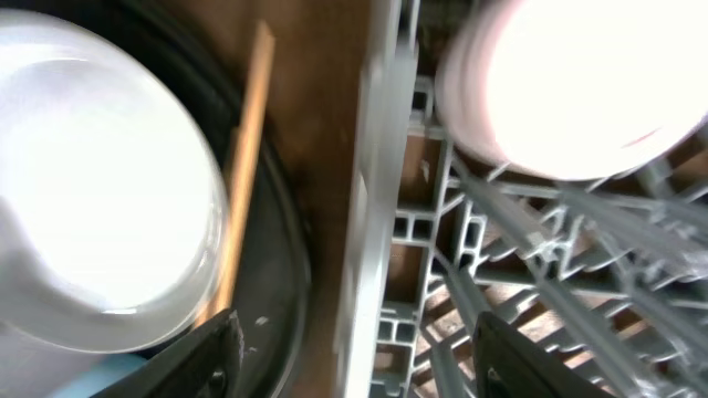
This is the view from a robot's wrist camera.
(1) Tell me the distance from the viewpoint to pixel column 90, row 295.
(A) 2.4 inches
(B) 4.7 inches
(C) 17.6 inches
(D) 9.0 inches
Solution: (D)
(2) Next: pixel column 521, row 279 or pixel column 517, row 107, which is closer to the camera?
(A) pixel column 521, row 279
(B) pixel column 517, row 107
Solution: (B)
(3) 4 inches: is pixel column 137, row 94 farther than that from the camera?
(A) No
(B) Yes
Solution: (B)
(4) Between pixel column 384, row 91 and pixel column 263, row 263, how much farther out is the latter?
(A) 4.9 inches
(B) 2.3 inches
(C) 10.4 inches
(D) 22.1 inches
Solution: (A)
